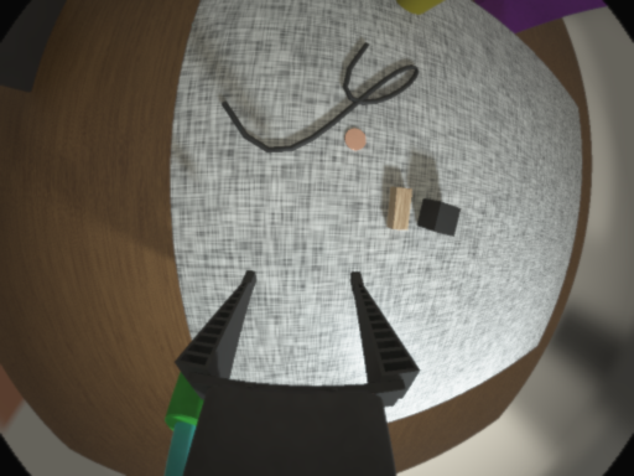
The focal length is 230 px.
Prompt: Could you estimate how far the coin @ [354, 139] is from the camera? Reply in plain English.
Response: Its depth is about 9 inches.

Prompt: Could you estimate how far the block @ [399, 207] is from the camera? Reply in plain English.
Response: Its depth is about 9 inches.

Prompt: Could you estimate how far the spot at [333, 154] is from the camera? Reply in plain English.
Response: Its depth is about 9 inches.

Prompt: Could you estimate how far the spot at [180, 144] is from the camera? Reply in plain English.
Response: Its depth is about 7 inches.

